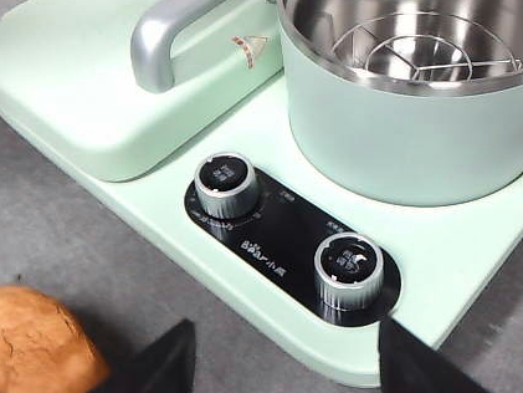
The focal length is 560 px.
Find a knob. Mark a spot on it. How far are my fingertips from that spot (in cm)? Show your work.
Where the fingertips would meet: at (288, 336), depth ≈ 12.3 cm
Knob: at (347, 260), depth ≈ 26.7 cm
Forward = object depth − fingertip depth = 26.7 − 12.3 = 14.4 cm
Right of the fingertips ≈ 2.9 cm
Down from the fingertips ≈ -0.2 cm
Distance = √(forward² + right² + down²) = √(14.4² + 2.9² + (-0.2)²) = 14.7 cm
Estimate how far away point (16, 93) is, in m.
0.344
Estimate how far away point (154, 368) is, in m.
0.097
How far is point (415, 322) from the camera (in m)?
0.266
